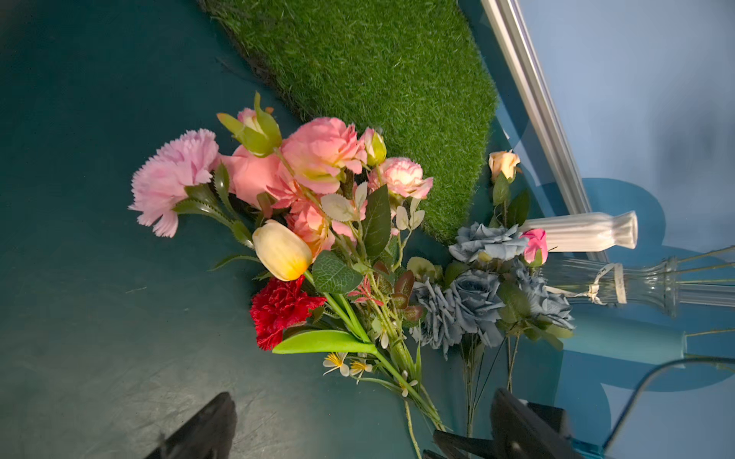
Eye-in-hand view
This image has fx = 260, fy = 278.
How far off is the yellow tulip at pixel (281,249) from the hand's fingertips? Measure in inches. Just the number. 4.3
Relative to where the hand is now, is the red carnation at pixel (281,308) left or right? left
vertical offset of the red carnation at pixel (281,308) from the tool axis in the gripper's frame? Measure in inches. down 1.5
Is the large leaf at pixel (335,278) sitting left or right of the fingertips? left
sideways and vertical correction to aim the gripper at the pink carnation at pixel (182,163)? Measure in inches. left 4.3, up 2.4
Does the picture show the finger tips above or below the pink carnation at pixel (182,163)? below
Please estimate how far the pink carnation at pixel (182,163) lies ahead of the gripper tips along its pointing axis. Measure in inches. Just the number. 3.9
